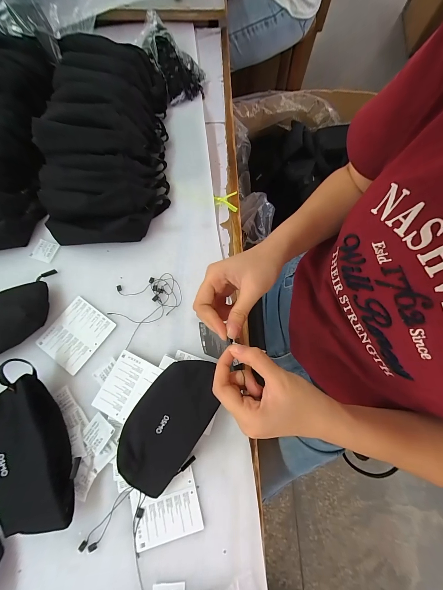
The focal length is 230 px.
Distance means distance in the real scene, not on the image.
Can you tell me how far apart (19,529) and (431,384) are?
49.3 centimetres

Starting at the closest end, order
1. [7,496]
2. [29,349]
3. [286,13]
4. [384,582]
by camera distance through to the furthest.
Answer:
1. [7,496]
2. [29,349]
3. [286,13]
4. [384,582]

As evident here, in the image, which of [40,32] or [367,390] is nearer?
[367,390]

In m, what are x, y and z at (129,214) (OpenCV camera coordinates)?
(-0.160, -0.140, 0.405)

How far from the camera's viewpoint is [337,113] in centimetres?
85.8

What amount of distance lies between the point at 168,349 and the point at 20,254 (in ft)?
1.09

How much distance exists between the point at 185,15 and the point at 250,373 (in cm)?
84.7

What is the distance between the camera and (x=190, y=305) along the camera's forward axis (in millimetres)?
405

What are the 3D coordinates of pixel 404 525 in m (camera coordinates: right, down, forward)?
(0.744, 0.935, 0.948)

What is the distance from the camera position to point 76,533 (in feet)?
1.03

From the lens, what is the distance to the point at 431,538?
3.057ft

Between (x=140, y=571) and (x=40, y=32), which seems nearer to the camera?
(x=140, y=571)

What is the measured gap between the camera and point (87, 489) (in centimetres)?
32.3

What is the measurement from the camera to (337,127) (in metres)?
0.84

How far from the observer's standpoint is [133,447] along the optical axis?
0.30 metres

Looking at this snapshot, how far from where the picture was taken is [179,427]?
30.5cm

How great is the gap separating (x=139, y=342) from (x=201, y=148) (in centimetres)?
41.8

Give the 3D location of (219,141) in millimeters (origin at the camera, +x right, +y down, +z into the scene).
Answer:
(-5, -336, 509)

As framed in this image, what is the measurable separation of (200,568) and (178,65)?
874 mm

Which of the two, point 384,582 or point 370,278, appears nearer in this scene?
point 370,278

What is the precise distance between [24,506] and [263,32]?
50.10 inches

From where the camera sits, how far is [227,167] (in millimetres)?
493

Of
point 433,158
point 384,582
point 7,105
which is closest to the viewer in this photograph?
point 433,158
